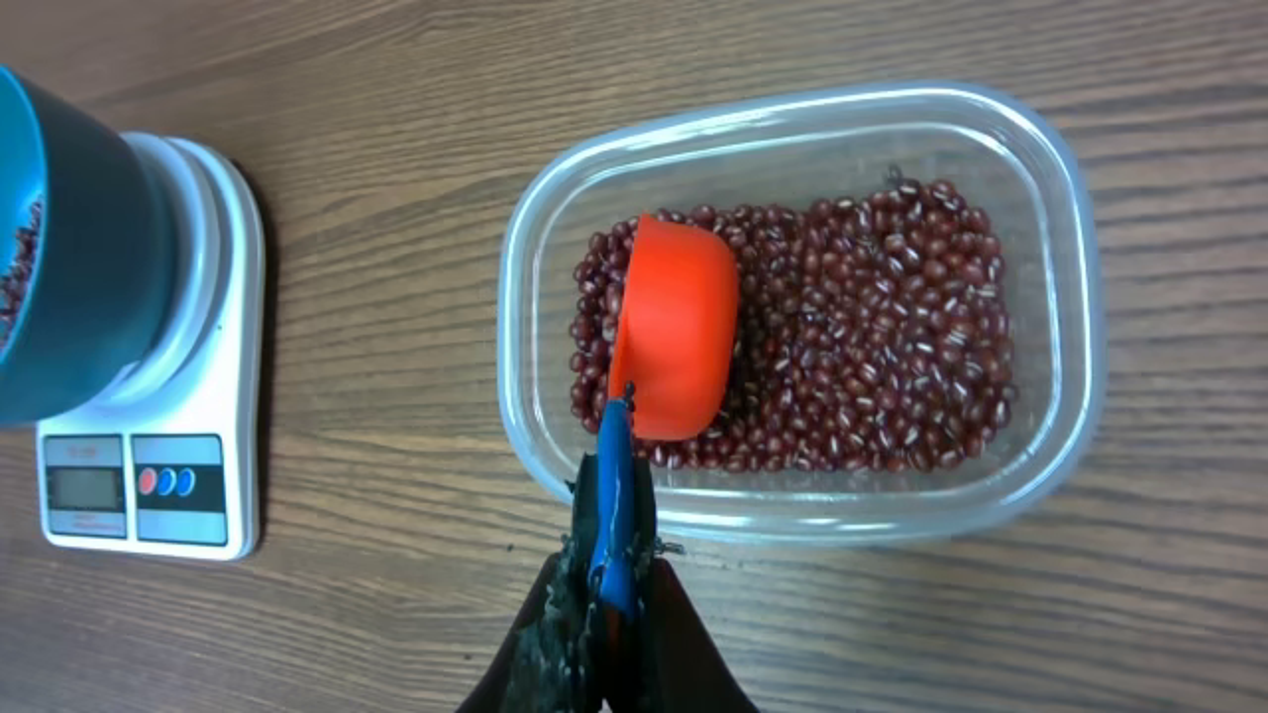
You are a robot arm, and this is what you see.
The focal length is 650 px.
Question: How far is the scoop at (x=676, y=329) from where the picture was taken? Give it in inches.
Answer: It's roughly 6.4in from the lens.

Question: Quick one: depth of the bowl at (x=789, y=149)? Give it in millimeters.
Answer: It's 188mm away.

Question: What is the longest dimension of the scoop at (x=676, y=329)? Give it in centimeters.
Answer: Maybe 5.9cm.

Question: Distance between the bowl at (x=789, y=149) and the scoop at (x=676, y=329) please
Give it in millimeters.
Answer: It's about 68mm.

